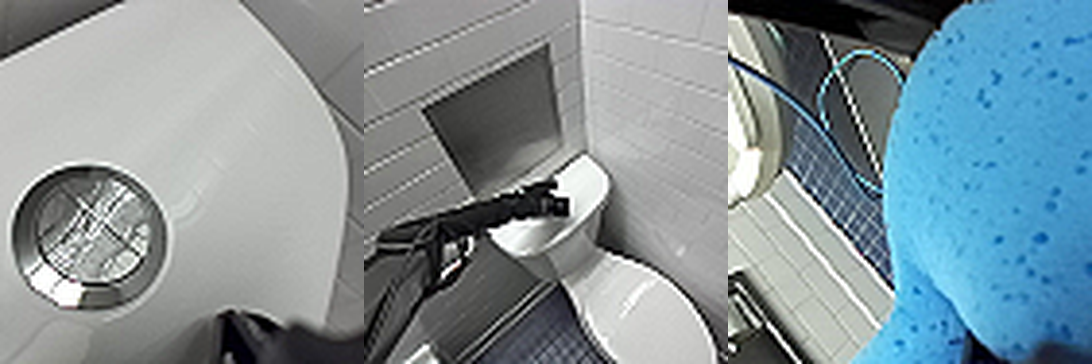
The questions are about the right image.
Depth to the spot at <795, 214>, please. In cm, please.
107.7
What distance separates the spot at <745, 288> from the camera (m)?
0.897
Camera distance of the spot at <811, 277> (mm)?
977
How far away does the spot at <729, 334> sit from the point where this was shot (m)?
0.815
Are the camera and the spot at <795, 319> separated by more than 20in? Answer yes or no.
Yes.
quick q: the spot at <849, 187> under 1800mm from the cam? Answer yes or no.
Yes.
